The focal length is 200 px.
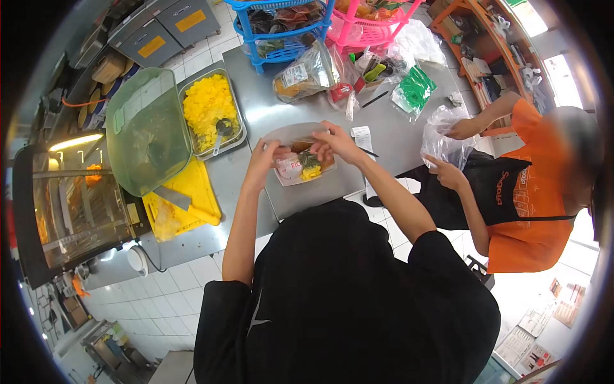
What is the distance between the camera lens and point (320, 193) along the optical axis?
0.763 m

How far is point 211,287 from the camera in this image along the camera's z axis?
378 millimetres

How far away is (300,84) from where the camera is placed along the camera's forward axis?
0.534m

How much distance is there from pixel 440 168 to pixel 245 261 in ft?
2.084

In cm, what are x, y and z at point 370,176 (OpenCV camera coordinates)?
(15.5, -4.9, 45.6)

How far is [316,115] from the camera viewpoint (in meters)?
0.637

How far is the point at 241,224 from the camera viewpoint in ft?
1.377

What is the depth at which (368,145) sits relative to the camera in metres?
0.633

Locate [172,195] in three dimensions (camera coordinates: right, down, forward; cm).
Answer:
(-50.9, -0.6, 61.8)

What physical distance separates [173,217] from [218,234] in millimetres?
201

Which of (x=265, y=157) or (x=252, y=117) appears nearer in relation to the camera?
(x=265, y=157)

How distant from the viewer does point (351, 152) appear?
0.452 meters

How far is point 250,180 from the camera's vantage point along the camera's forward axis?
430 mm

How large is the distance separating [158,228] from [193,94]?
50.4 cm

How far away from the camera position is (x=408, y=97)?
0.611 m

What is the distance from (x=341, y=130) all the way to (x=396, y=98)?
0.340 m

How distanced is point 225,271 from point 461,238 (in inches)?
95.04

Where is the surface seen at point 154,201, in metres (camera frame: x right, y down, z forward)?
(-0.615, 0.020, 0.619)

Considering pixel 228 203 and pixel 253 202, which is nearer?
pixel 253 202

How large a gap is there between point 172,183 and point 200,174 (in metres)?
0.134
